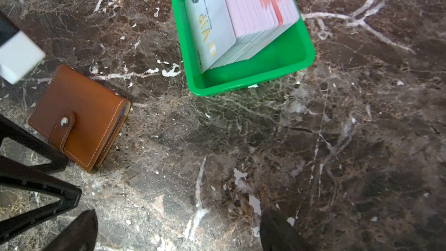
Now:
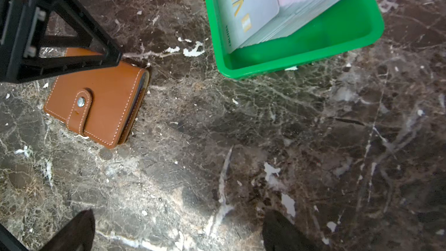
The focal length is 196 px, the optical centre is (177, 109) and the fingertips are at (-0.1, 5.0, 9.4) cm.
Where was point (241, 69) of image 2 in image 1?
[210, 88]
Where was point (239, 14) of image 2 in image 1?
[206, 41]
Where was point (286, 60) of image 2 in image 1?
[247, 79]
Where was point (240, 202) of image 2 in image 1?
[214, 206]
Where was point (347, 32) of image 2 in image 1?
[292, 56]
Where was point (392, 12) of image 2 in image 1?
[328, 40]
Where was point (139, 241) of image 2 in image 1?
[123, 250]
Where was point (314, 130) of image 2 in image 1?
[273, 138]
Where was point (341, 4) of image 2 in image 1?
[286, 34]
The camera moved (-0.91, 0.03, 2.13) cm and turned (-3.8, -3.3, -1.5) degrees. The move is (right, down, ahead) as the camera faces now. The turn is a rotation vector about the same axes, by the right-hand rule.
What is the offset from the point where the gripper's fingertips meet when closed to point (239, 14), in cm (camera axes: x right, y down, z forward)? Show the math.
Same point in image 1: (206, 41)
Lens distortion: small
Corrected for the turn = (206, 41) rotated by (3.8, 3.3, 1.5) degrees = (221, 26)
Disparity in x = 221 - 239 = -18 px
Pixels from centre = 221 - 177 = 44 px
Depth = (focal length * move right - pixels from centre * move ahead) / disparity = (196 * (-0.91) - 44 * 2.13) / (-18) = (-178.36 - 93.72) / (-18) = -272.08 / (-18) = 15.1 cm
Right of the camera ~ 4.8 cm
Down from the camera ~ -6.9 cm
Offset = (right, down, depth) - fingertips = (4.8, -6.9, 15.1) - (-0.1, 5.0, 9.4) = (4.9, -11.9, 5.7) cm
Between the fingers? no
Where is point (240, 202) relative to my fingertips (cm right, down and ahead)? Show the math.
Same point in image 1: (214, 206)
Lens distortion: small
Corrected for the turn = (214, 206) rotated by (3.8, 3.3, 1.5) degrees = (222, 192)
Disparity in x = 222 - 240 = -18 px
Pixels from centre = 222 - 177 = 45 px
Depth = (focal length * move right - pixels from centre * move ahead) / disparity = (196 * (-0.91) - 45 * 2.13) / (-18) = (-178.36 - 95.85) / (-18) = -274.21 / (-18) = 15.2 cm
Right of the camera ~ 4.9 cm
Down from the camera ~ 6.8 cm
Offset = (right, down, depth) - fingertips = (4.9, 6.8, 15.2) - (-0.1, 5.0, 9.4) = (5.0, 1.8, 5.8) cm
Between the fingers? no
